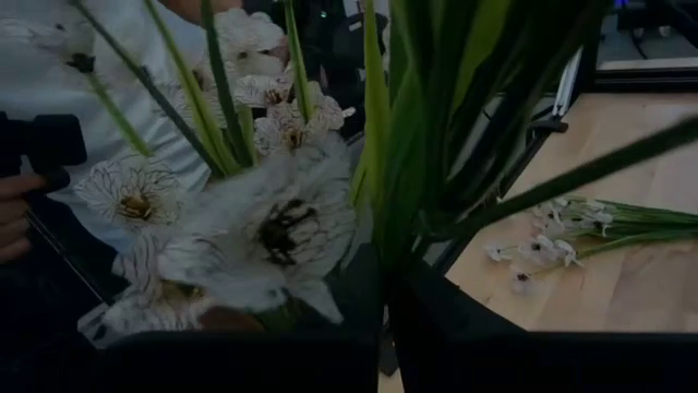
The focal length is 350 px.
Q1. Guess how far point 585,159 is from the lens. Round it.
A1. Roughly 51 centimeters

Q2. Work out how far point 542,147 is from the camera's viewpoint. Round it.
A2. Roughly 57 centimeters

Q3. Which of these is closer to the viewer: point 432,313 or point 639,234?
A3. Point 432,313

Q4. Would you say point 678,95 is behind point 591,240, depth-wise, from the camera's view? (Y/N)
A4. Y

